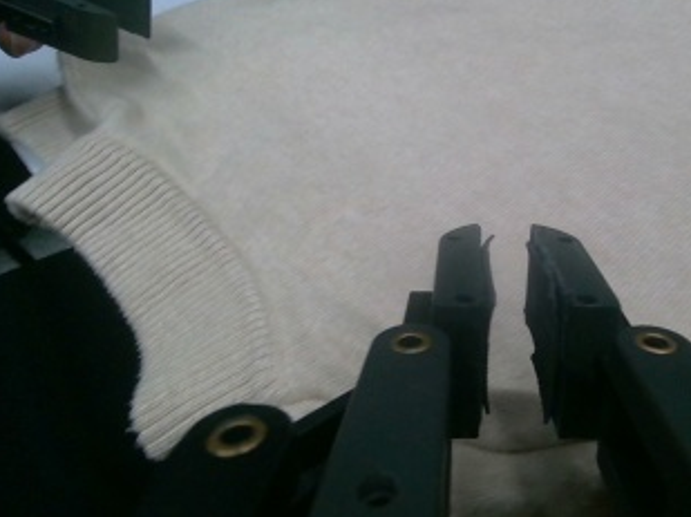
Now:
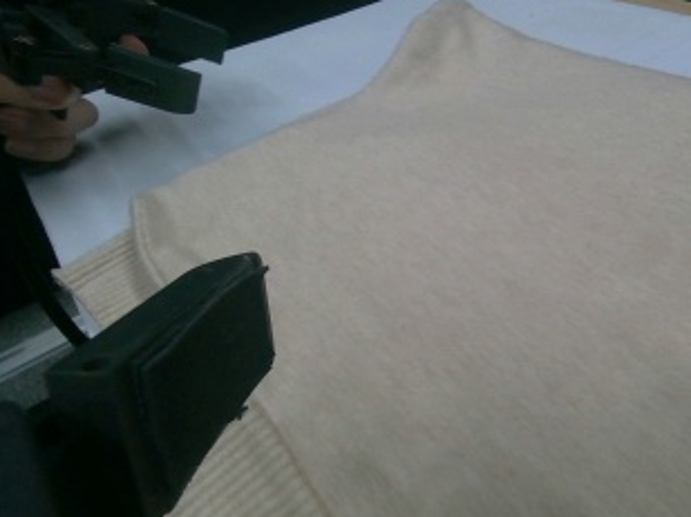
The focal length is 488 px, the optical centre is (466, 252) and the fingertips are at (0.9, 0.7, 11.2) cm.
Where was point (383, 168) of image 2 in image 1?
[298, 24]
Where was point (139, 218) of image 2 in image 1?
[69, 71]
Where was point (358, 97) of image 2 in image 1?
out of view
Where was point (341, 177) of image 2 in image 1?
[257, 32]
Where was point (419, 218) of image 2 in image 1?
[328, 58]
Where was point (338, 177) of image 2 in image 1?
[255, 32]
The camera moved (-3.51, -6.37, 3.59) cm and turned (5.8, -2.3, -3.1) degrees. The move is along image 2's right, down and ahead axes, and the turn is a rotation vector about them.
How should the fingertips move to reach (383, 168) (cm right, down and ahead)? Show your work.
Match in image 1: (298, 24)
Lens distortion: small
Without the rotation = (298, 24) rotated by (-5.8, 2.3, 3.1) degrees = (337, 76)
Disparity in y = 76 − 168 = -92 px
Pixels from centre = 76 − 252 = -176 px
Depth = (focal length × move down − pixels from centre × move ahead) / disparity = (488 × (-6.37) − (-176) × 3.59) / (-92) = (-3108.56 − (-631.84)) / (-92) = -2476.72 / (-92) = 26.9 cm
Right of the camera = (x − centre x) × depth / focal length = (383 − 466) × 26.9 / 488 = -4.6 cm
Down from the camera = (y − centre y) × depth / focal length = (168 − 252) × 26.9 / 488 = -4.6 cm
Offset = (right, down, depth) − fingertips = (-4.6, -4.6, 26.9) − (0.9, 0.7, 11.2) = (-5.5, -5.3, 15.7) cm
Between the fingers? no
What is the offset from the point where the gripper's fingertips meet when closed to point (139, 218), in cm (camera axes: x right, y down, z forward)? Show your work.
Match in image 1: (69, 71)
Lens distortion: small
Without the rotation = (69, 71) rotated by (-5.8, 2.3, 3.1) degrees = (121, 111)
Disparity in y = 111 − 218 = -107 px
Pixels from centre = 111 − 252 = -141 px
Depth = (focal length × move down − pixels from centre × move ahead) / disparity = (488 × (-6.37) − (-141) × 3.59) / (-107) = (-3108.56 − (-506.19)) / (-107) = -2602.37 / (-107) = 24.3 cm
Right of the camera = (x − centre x) × depth / focal length = (139 − 466) × 24.3 / 488 = -16.3 cm
Down from the camera = (y − centre y) × depth / focal length = (218 − 252) × 24.3 / 488 = -1.7 cm
Offset = (right, down, depth) − fingertips = (-16.3, -1.7, 24.3) − (0.9, 0.7, 11.2) = (-17.2, -2.4, 13.1) cm
Between the fingers? no
